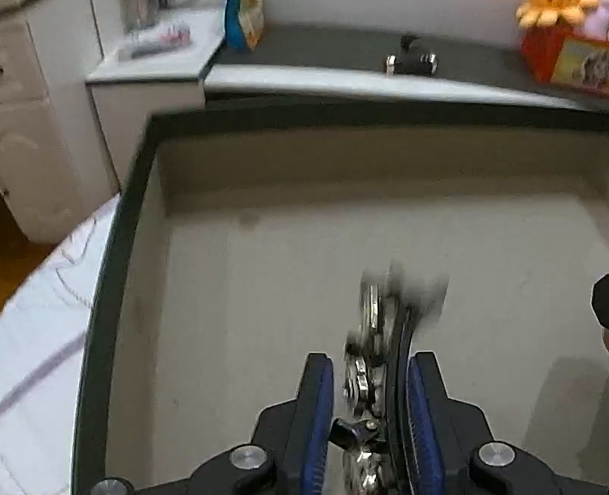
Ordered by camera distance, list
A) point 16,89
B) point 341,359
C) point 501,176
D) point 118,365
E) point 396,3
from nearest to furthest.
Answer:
point 118,365, point 341,359, point 501,176, point 16,89, point 396,3

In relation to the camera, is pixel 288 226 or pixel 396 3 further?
pixel 396 3

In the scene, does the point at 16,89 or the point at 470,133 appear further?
the point at 16,89

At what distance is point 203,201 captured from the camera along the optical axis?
0.257 m

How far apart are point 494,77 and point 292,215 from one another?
3.164ft

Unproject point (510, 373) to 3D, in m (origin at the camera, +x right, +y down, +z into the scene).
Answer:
(0.090, 0.057, 0.186)

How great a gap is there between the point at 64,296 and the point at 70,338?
0.091 feet

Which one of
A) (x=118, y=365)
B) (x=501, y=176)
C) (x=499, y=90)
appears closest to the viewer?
(x=118, y=365)

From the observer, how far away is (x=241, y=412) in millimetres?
179

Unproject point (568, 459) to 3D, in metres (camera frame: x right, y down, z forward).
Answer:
(0.108, 0.090, 0.156)

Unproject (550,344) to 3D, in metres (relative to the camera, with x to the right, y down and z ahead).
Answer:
(0.116, 0.047, 0.195)

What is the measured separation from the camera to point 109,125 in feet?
3.511

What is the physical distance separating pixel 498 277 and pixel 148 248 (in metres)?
0.176

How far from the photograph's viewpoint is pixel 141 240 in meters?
0.209

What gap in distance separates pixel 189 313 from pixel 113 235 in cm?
5.5

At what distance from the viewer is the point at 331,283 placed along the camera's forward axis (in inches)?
8.74

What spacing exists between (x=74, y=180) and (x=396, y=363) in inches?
43.19

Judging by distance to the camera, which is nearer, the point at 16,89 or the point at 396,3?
the point at 16,89

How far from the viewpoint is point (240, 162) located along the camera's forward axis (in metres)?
0.250

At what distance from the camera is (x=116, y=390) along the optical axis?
15.2 centimetres

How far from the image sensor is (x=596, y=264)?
0.740 feet

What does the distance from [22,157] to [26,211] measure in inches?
7.93

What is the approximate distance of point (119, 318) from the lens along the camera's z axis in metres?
0.168
